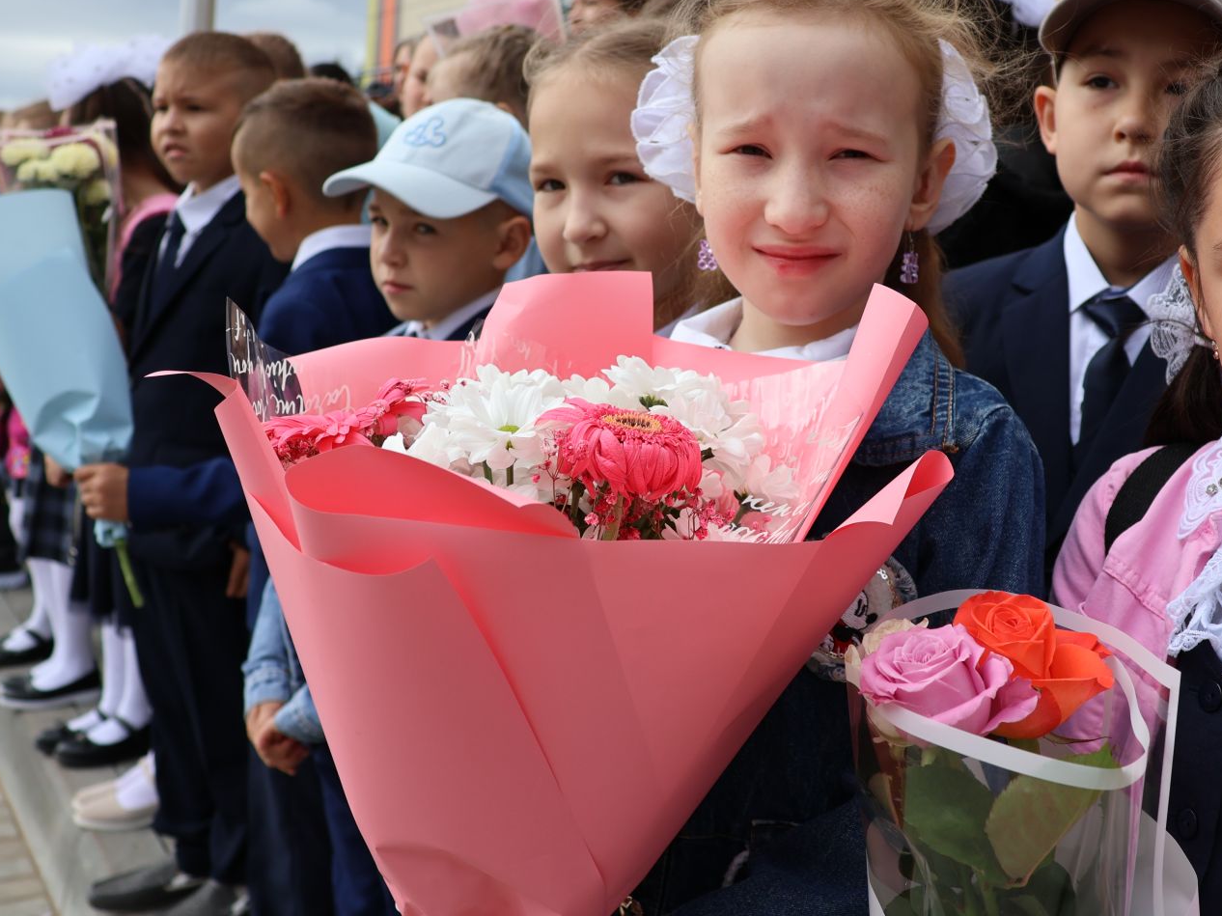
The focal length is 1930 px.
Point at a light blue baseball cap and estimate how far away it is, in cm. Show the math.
Position in the image: (448, 162)
Opposite edges: (322, 184), (528, 153)
Span in the image = √((528 − 322)² + (184 − 153)²) = 208 px
Physical span ≈ 19.9 cm
Distance from the camera = focal length × physical span / span in the image = 1930 × 19.9 / 208 = 184.6 cm
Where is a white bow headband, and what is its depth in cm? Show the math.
Position in the image: (677, 127)
Opposite edges: (632, 116), (995, 146)
Span in the image = √((995 − 632)² + (146 − 116)²) = 364 px
Physical span ≈ 25.8 cm
Distance from the camera = focal length × physical span / span in the image = 1930 × 25.8 / 364 = 136.8 cm
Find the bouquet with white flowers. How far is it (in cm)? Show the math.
Position in the image: (72, 176)
Opposite edges: (26, 129), (115, 230)
Span in the image = √((115 − 26)² + (230 − 129)²) = 135 px
Physical span ≈ 16.8 cm
Distance from the camera = focal length × physical span / span in the image = 1930 × 16.8 / 135 = 240.2 cm
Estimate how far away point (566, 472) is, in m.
0.989
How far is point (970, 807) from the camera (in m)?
0.932
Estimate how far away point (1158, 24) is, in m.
1.545
